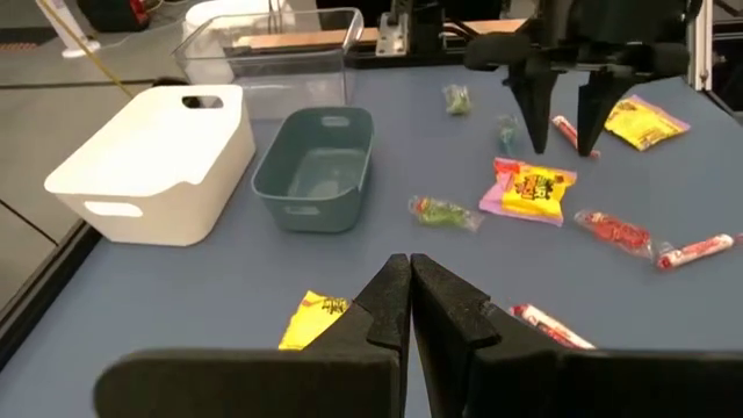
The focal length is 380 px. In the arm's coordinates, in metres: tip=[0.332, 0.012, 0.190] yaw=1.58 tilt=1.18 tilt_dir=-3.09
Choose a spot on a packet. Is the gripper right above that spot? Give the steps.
Packet: at (534, 187)
Where the gripper would land: below the image
Offset right in the image ≈ 0.134 m
Offset up in the image ≈ 0.223 m
Image right, in the arm's axes = (cos(yaw), sin(yaw)) = (cos(1.58), sin(1.58)) = (-0.009, 1.000)
Image up, in the arm's axes = (-sin(yaw), cos(yaw)) = (-1.000, -0.009)
Move = offset right × image right + offset up × image up = 0.134 × (-0.009, 1.000) + 0.223 × (-1.000, -0.009) = (-0.224, 0.132) m
Goal = tip + move = (0.332, 0.012) + (-0.224, 0.132) = (0.108, 0.144) m
Length of the move = √((-0.224)² + 0.132²) = 0.260 m
Lined up (within 0.02 m)? 0.260 ≥ 0.02, so no
